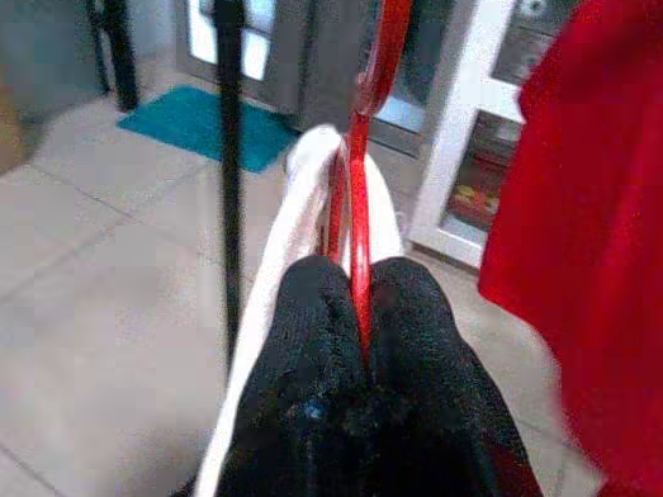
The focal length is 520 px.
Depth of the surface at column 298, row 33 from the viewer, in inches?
about 49.5 inches
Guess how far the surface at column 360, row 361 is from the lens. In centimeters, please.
about 6.7 centimeters
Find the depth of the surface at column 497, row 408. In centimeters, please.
about 6.4 centimeters
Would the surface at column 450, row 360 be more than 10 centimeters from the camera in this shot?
no
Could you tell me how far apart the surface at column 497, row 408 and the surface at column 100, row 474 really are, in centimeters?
about 90.7 centimeters
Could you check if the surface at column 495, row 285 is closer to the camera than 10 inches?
no
